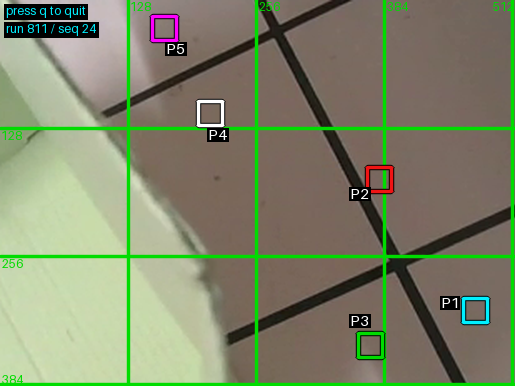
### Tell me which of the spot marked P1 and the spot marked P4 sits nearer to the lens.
the spot marked P1

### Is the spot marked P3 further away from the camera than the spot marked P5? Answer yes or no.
no

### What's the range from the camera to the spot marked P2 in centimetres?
23.2 cm

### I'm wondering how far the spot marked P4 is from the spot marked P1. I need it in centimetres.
11.6 cm

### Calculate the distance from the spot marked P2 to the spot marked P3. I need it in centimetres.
5.7 cm

